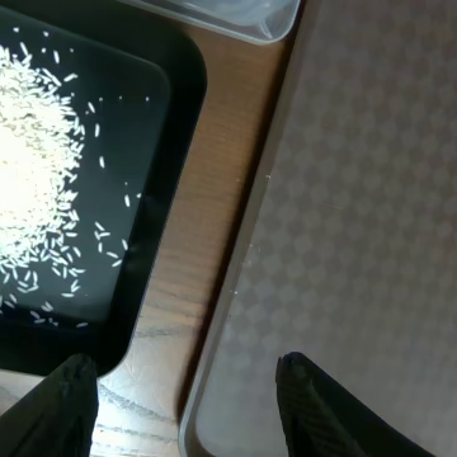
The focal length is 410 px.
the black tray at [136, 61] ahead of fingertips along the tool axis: 7.0 in
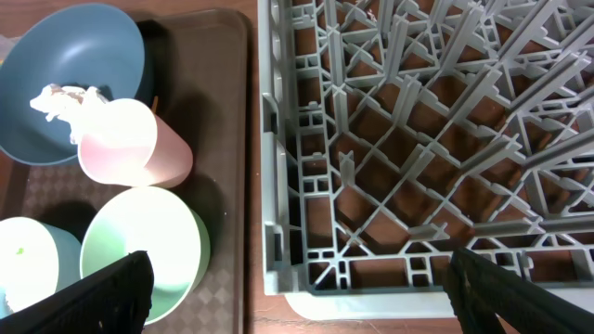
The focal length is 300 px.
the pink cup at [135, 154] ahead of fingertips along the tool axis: 7.7 in
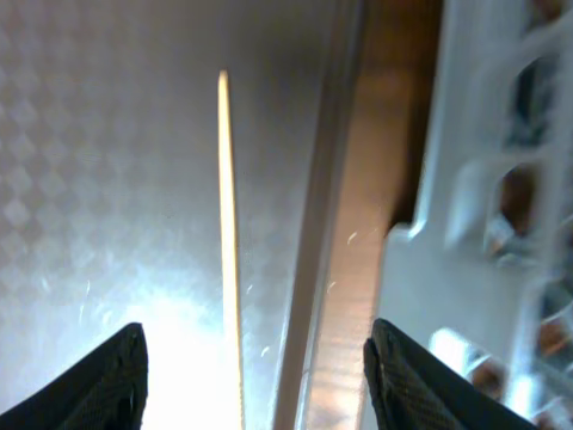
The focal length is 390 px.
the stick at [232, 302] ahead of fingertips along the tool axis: 4.2 in
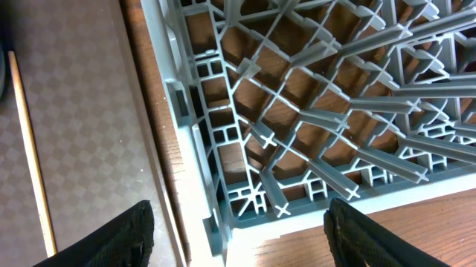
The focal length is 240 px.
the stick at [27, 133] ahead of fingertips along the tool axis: 5.9 in
